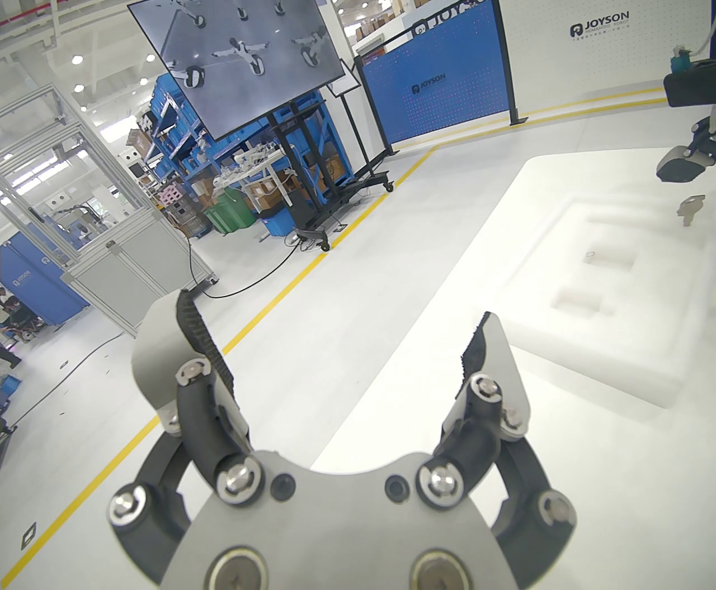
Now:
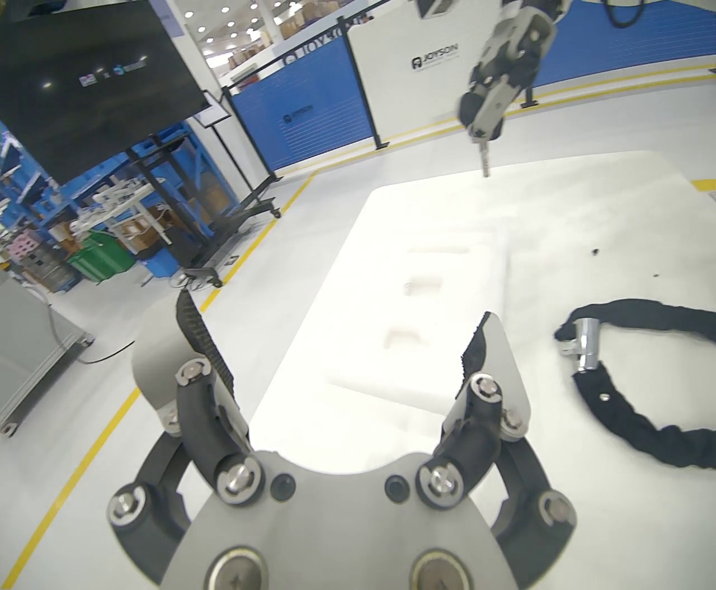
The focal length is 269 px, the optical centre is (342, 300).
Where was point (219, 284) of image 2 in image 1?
[327, 248]
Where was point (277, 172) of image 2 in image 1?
[394, 145]
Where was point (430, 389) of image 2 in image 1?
[616, 349]
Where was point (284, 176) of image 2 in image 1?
[400, 150]
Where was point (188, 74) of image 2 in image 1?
[330, 42]
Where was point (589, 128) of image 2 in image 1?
out of view
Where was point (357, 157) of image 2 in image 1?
[486, 132]
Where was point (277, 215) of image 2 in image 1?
[389, 189]
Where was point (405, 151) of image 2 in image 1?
[546, 128]
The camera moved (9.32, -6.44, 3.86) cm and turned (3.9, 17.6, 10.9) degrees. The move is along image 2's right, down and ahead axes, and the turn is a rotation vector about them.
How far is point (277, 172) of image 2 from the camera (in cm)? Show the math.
Same point in image 1: (394, 145)
Lens distortion: small
Without the rotation = (394, 145) rotated by (-3.9, -17.6, -10.9) degrees = (283, 169)
Parallax in x = 283 - 277 = 6 px, too small to triangulate
Estimated depth: about 368.0 cm
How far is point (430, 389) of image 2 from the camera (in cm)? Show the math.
Same point in image 1: (616, 349)
Lens distortion: too large to triangulate
Estimated depth: about 25.8 cm
